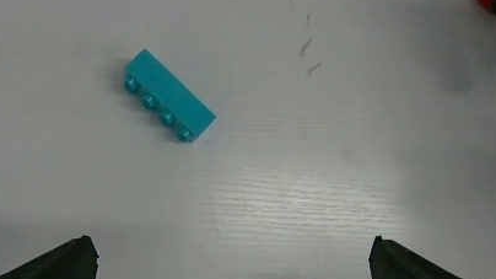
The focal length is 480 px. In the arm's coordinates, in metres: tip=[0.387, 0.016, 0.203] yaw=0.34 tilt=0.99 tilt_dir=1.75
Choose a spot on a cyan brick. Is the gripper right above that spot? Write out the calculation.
Cyan brick: pixel (170, 96)
Where the gripper would land: (176, 243)
Error right in the image ≈ -0.008 m
Error up in the image ≈ 0.095 m
Image right, in the arm's axes = (cos(yaw), sin(yaw)) = (cos(0.34), sin(0.34)) = (0.943, 0.333)
Image up, in the arm's axes = (-sin(yaw), cos(yaw)) = (-0.333, 0.943)
Move = error right × image right + error up × image up = -0.008 × (0.943, 0.333) + 0.095 × (-0.333, 0.943) = (-0.039, 0.087) m
Target = tip + move = (0.387, 0.016) + (-0.039, 0.087) = (0.348, 0.103) m
Length of the move = √((-0.039)² + 0.087²) = 0.095 m
Lined up (within 0.02 m)? 0.095 ≥ 0.02, so no
